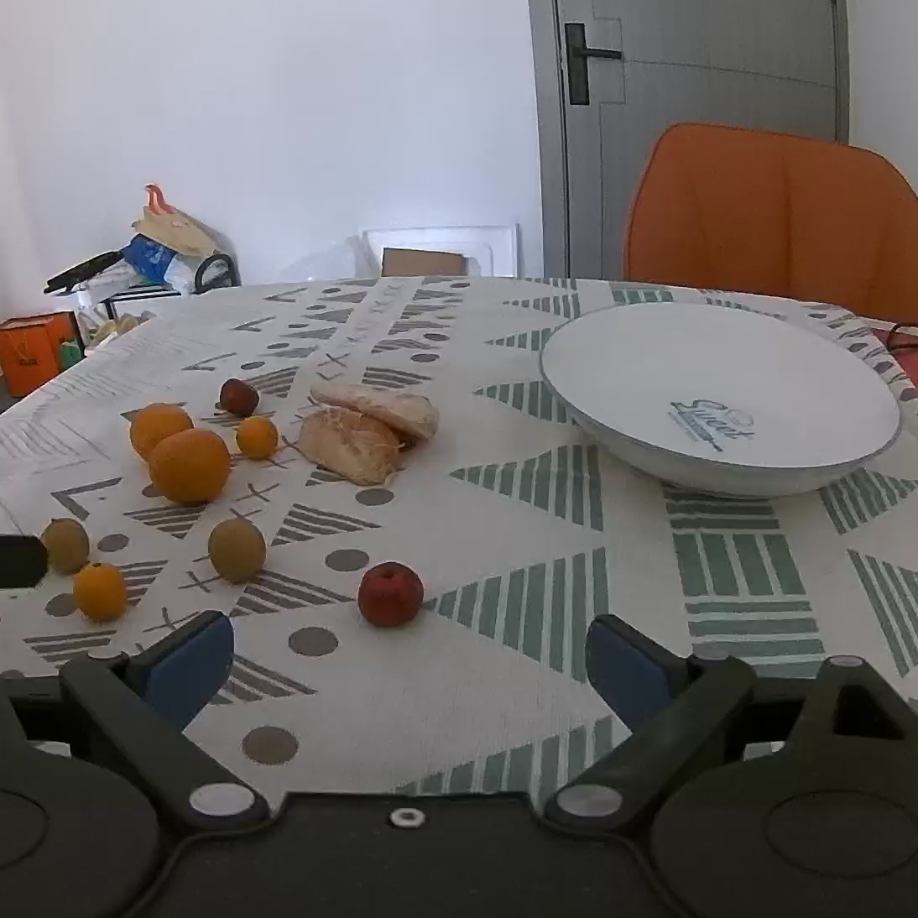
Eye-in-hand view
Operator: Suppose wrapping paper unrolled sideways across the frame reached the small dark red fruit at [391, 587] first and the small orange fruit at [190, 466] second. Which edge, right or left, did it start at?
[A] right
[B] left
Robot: A
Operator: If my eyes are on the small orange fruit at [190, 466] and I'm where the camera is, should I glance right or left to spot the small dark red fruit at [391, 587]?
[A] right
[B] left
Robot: A
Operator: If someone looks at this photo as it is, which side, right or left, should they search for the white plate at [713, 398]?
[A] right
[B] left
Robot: A
